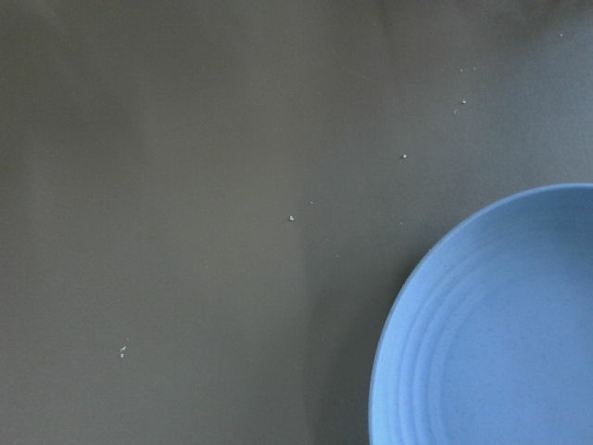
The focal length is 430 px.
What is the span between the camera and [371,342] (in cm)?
23.5

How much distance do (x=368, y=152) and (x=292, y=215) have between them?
0.056 meters

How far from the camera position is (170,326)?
0.227m

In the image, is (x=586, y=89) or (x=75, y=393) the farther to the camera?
(x=586, y=89)

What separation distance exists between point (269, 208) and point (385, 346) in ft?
0.308

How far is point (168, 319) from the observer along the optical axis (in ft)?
0.745

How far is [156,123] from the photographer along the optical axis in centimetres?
23.7

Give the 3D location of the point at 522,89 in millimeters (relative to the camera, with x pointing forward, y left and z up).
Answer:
(255, -133, 80)

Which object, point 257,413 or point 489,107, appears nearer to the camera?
point 257,413

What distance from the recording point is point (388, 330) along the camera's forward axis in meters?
0.210

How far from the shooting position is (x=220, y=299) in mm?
230

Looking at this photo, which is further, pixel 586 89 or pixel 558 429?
pixel 586 89

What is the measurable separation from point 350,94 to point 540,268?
0.144 metres

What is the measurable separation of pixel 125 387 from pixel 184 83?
16.5 cm

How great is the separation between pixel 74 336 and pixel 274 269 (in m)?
0.109

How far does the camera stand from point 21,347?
0.220m

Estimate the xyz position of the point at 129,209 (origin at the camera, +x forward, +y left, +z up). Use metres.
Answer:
(0.231, 0.090, 0.008)

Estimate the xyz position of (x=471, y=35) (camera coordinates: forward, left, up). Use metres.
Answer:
(0.256, -0.104, 0.113)

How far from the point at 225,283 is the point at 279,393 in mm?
65

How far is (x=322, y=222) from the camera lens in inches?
9.38

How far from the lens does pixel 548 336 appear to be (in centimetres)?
23.7
